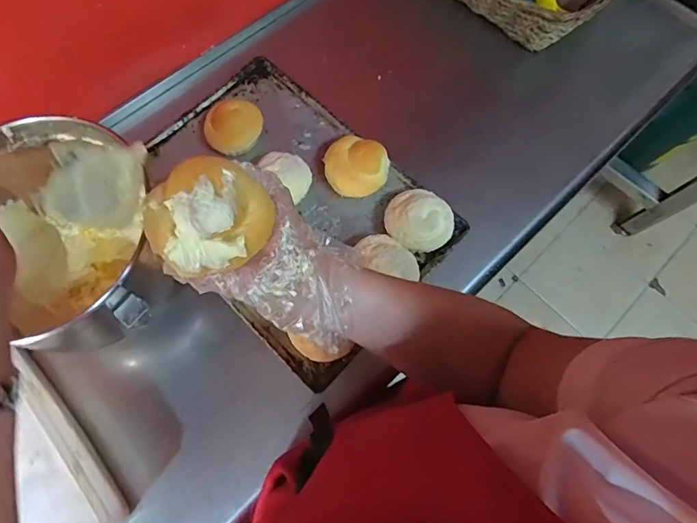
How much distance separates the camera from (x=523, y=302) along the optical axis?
1.52 metres

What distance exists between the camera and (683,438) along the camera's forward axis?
0.21m

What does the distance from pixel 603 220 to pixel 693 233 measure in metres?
0.26

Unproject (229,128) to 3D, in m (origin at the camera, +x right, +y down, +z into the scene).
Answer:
(-0.183, -0.204, 0.646)

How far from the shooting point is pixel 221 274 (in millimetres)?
366

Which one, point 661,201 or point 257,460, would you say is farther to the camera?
point 661,201

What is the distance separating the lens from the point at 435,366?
390mm

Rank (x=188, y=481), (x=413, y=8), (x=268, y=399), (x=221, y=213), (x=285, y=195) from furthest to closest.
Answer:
1. (x=413, y=8)
2. (x=268, y=399)
3. (x=188, y=481)
4. (x=285, y=195)
5. (x=221, y=213)

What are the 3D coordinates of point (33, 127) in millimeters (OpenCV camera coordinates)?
(-353, -150, 454)

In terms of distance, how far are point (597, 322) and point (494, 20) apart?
1.06 m

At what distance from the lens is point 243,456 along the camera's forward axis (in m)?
0.59

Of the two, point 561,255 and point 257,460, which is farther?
point 561,255

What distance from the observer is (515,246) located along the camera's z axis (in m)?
0.70

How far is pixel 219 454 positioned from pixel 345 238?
1.100 ft

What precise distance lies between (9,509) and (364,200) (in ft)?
1.76

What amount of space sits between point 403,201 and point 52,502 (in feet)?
1.86

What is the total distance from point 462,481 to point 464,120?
882 millimetres

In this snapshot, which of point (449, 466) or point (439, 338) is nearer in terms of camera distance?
point (449, 466)

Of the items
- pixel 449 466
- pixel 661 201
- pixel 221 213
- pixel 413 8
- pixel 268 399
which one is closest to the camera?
pixel 449 466

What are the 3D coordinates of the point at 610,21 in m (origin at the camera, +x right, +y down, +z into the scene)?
(0.590, -0.550, 1.031)

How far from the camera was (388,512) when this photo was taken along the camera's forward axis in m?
0.24

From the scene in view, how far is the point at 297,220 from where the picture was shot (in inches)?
14.83

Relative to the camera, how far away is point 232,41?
29.42 inches
